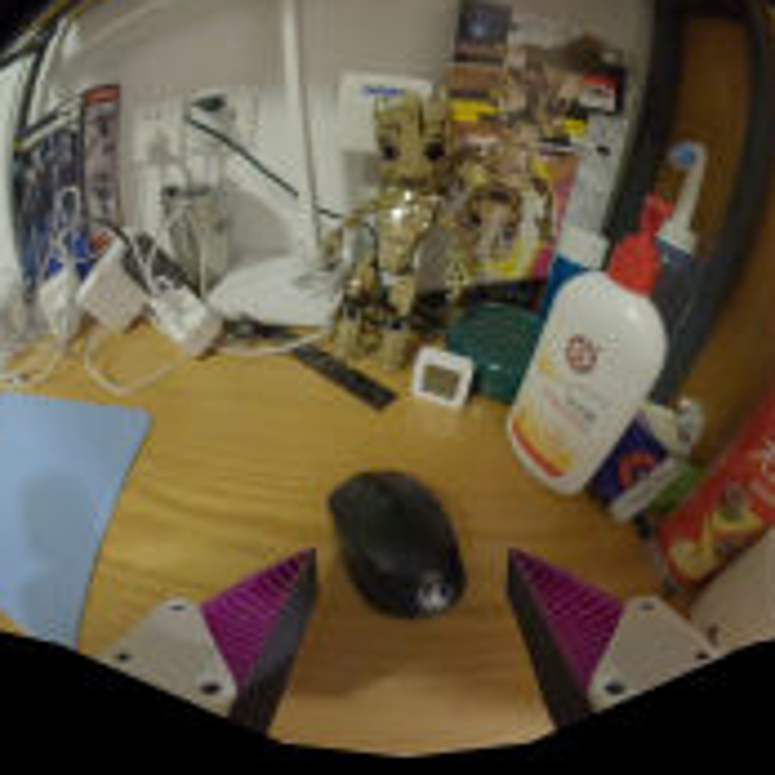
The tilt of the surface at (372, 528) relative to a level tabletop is 16 deg.
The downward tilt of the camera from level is 41 deg.
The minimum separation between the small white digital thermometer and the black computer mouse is 9.8 cm.
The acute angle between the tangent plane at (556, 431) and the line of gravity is 1 deg.
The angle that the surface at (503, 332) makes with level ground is 2 deg.
